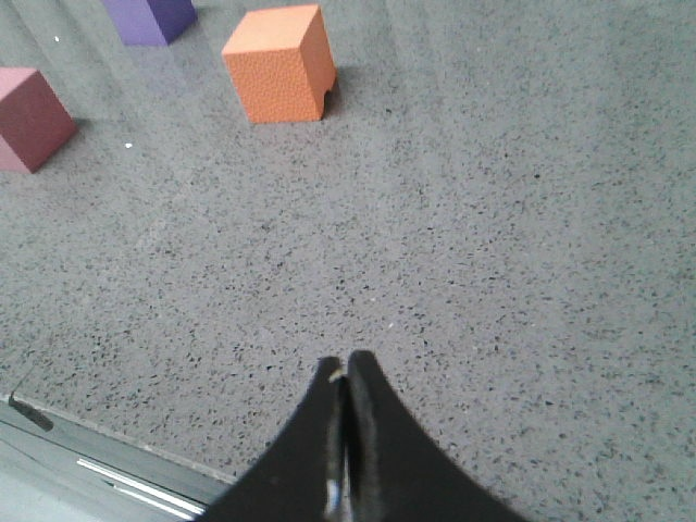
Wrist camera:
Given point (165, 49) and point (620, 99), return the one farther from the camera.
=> point (165, 49)
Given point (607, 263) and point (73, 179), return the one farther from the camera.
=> point (73, 179)
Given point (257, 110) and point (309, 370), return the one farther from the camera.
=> point (257, 110)
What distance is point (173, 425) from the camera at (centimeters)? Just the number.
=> 25.9
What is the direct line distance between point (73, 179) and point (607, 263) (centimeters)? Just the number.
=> 38.0
